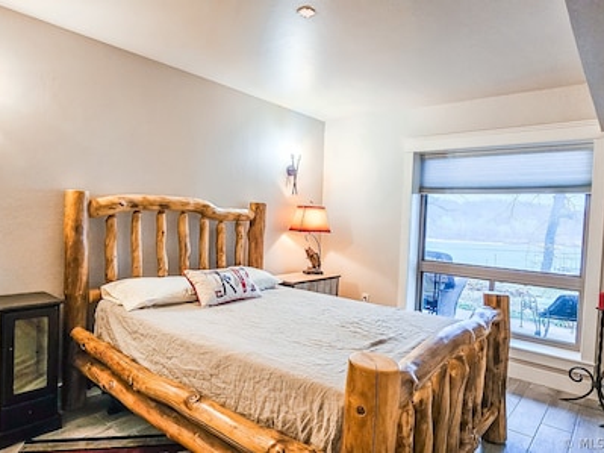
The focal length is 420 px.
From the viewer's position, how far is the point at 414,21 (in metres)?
2.31

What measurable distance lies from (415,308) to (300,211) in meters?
1.50

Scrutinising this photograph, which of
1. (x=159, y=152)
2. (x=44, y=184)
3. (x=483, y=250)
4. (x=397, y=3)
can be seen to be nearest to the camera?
(x=397, y=3)

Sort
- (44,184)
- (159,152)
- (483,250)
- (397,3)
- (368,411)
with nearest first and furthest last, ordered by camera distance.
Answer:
(368,411) → (397,3) → (44,184) → (159,152) → (483,250)

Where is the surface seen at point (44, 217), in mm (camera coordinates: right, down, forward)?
(-1613, -57, 2525)

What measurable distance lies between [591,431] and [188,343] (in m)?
2.56

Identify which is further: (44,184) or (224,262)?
(224,262)

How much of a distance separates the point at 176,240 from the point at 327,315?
141 centimetres

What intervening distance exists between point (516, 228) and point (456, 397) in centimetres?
233

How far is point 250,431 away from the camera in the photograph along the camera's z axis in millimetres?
1608

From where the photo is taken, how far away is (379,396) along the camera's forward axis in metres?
1.27

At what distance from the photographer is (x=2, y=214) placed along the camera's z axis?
2343mm

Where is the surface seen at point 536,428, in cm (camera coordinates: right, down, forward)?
(148, 127, 274)

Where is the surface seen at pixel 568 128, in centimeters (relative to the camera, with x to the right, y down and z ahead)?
(199, -74, 326)

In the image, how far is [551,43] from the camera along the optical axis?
255 cm

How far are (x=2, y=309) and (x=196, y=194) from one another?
1611 millimetres

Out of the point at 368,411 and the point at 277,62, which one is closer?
the point at 368,411

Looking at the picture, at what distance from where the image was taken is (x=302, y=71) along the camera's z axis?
3118 mm

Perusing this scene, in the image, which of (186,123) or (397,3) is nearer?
(397,3)

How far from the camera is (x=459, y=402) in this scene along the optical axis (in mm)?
1855

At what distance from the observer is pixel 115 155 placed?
2.84 m

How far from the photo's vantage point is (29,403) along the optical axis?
2247 millimetres

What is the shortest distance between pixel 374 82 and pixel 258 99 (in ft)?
3.60
